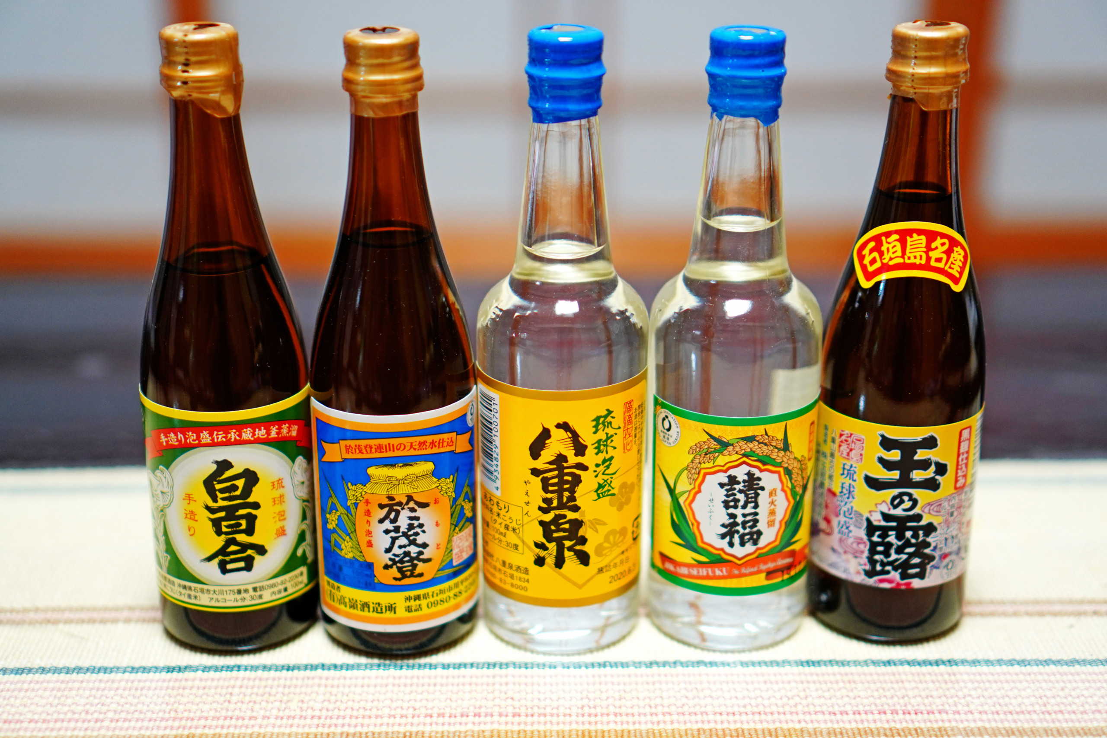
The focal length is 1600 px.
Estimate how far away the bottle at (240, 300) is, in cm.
42.9
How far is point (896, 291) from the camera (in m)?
0.411
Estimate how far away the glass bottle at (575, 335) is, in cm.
42.8
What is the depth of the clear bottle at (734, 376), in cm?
42.9
